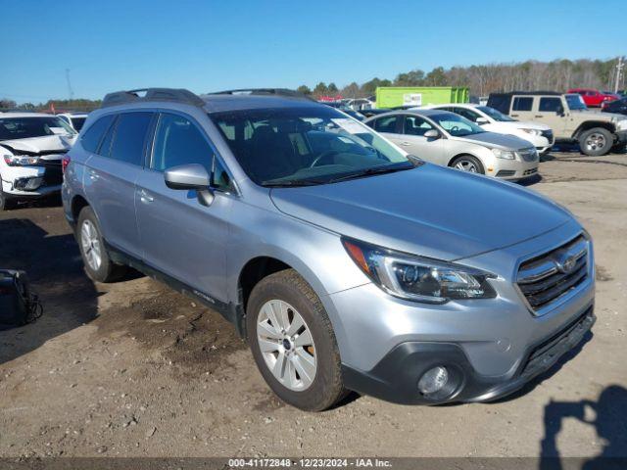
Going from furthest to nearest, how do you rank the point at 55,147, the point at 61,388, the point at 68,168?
the point at 55,147 > the point at 68,168 > the point at 61,388

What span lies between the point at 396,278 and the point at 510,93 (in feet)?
52.7

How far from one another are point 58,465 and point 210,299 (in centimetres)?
129

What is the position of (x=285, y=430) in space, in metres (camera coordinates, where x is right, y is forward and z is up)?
(-0.15, 2.77, -1.08)

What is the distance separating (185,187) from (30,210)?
23.6 feet

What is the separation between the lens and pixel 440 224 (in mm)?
2617

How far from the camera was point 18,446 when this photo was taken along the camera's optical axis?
2711 mm

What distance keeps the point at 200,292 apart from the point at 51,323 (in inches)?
62.9

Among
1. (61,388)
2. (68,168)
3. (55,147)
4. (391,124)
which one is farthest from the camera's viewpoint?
(391,124)

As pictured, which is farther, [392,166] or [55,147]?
[55,147]

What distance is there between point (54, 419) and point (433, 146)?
28.3 ft

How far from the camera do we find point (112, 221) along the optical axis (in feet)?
14.6

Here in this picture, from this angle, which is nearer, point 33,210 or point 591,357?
point 591,357

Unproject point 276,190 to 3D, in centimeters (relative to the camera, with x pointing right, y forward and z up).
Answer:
(-22, 298, 27)

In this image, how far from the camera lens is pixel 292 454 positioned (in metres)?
2.59

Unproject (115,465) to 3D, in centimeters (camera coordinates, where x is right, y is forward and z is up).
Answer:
(-101, 254, -117)

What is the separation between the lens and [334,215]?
264cm

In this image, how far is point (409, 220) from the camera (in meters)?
2.62

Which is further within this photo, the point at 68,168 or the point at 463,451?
the point at 68,168

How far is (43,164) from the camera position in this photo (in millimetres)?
8570

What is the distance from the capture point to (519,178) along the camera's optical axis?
9633 mm

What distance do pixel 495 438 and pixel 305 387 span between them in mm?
1047

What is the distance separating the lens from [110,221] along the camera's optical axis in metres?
4.50
